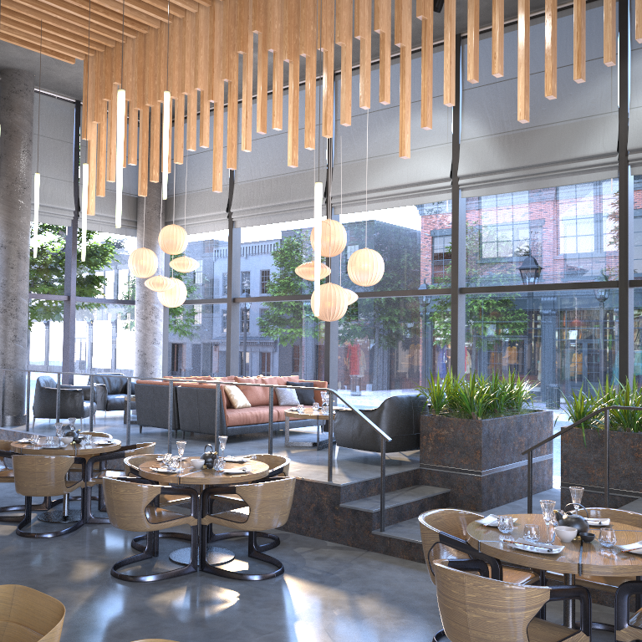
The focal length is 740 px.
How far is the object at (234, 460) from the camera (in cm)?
660.8
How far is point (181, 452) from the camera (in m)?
6.060
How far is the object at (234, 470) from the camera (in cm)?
599.0
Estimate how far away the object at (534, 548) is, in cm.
381.7
